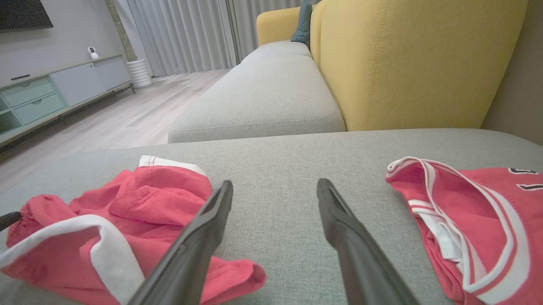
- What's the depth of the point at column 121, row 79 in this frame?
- Approx. 101.5 inches.
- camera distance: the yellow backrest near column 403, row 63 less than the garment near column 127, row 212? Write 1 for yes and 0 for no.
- 0
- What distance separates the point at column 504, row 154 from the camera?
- Approx. 11.9 inches.
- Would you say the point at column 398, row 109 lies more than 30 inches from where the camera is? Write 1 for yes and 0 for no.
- 0
